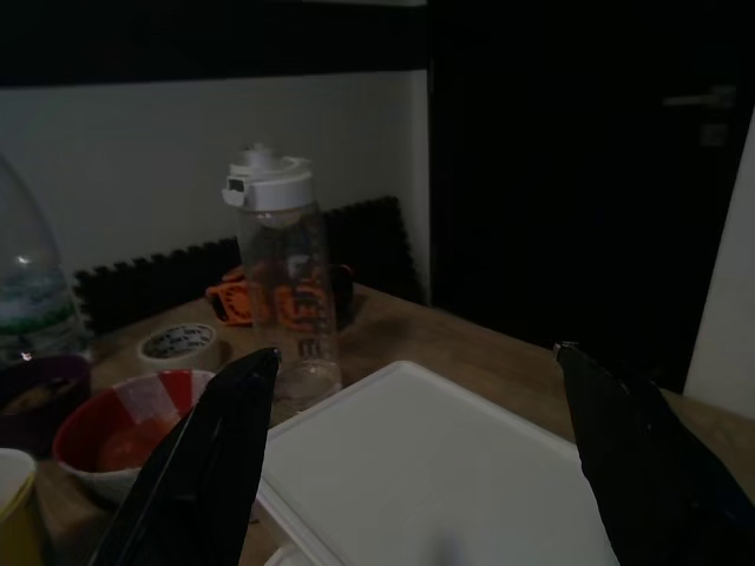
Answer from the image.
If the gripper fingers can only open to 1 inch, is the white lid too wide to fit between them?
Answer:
Yep.
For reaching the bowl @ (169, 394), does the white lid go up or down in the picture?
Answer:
down
